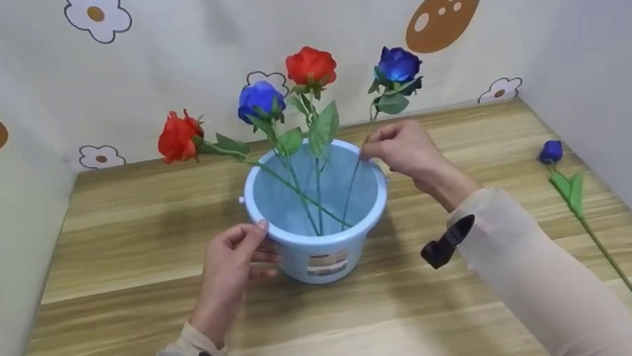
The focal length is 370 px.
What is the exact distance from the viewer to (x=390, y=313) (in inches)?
21.40

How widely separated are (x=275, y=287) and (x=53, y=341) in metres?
0.347

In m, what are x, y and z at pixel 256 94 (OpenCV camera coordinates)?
(-0.091, -0.125, 0.554)

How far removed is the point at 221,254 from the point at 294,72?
0.988 ft

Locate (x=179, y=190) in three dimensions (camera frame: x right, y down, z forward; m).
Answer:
(-0.274, 0.025, 0.711)

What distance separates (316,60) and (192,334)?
0.410 meters

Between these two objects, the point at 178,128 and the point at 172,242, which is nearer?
the point at 178,128

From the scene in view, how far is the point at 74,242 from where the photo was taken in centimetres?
63.5

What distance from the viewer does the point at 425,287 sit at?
0.570 meters

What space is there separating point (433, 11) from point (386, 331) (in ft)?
1.684

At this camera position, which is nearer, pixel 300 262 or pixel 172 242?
pixel 300 262

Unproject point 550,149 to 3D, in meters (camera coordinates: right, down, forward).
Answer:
(0.435, -0.052, 0.726)

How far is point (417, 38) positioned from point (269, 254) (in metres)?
0.455

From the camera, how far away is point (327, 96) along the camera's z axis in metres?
0.713

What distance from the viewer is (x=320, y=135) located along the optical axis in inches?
21.53

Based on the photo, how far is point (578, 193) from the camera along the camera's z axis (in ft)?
2.187

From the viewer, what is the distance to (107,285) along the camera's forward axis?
57.7cm

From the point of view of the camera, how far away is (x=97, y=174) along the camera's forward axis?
0.746m

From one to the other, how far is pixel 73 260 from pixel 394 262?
0.558 metres

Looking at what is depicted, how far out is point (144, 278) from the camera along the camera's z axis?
1.920 feet
